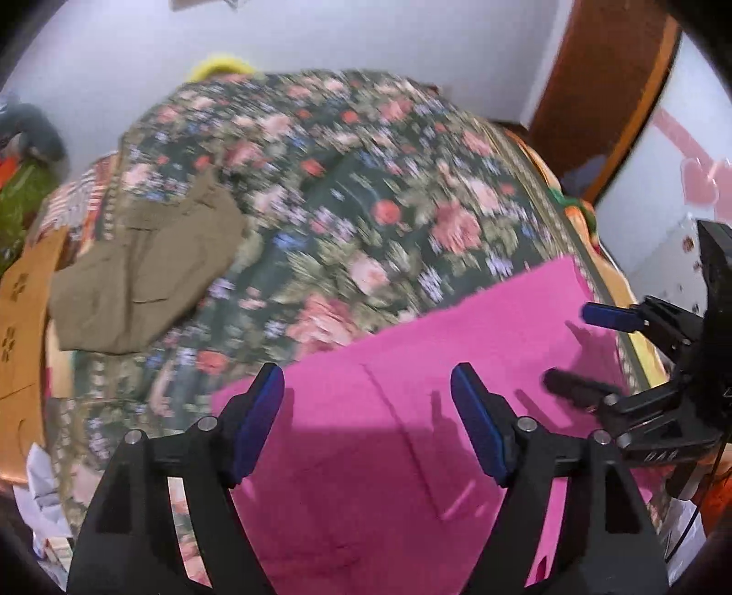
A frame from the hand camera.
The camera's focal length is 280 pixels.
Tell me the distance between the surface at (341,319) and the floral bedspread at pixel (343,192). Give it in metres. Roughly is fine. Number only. 0.13
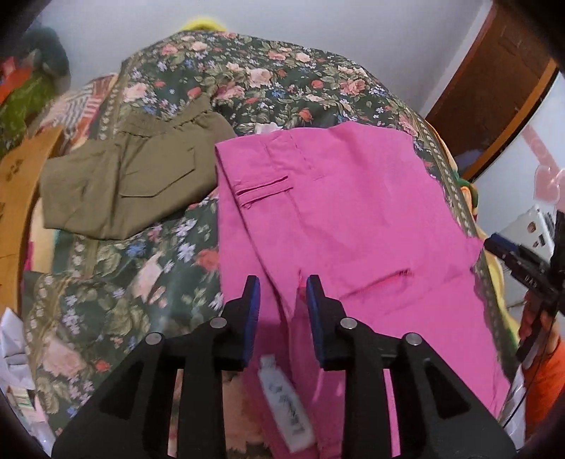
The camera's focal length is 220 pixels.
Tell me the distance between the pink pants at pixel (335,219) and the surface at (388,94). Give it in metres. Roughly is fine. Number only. 0.42
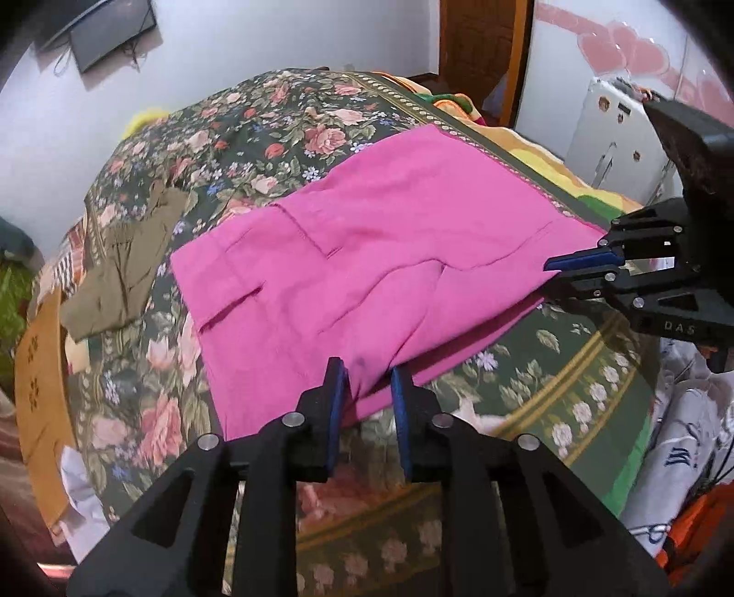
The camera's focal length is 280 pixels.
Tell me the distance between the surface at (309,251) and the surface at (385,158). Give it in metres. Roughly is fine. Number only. 0.17
